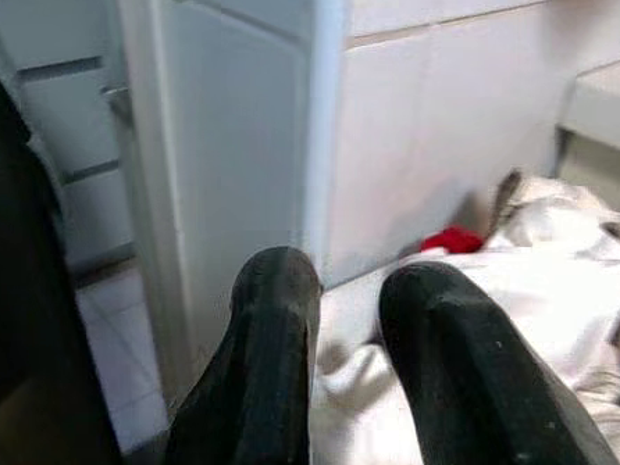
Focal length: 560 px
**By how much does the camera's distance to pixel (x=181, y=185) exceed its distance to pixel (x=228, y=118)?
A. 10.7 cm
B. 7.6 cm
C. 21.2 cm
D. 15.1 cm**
B.

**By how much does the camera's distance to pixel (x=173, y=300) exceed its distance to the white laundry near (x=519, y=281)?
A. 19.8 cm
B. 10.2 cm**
A.

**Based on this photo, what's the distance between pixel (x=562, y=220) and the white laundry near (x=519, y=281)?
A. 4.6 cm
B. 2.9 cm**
A.

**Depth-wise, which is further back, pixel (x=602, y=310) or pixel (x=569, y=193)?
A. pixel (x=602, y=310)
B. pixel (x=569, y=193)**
B.

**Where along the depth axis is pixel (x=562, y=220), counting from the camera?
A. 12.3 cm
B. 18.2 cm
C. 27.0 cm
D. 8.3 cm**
C.

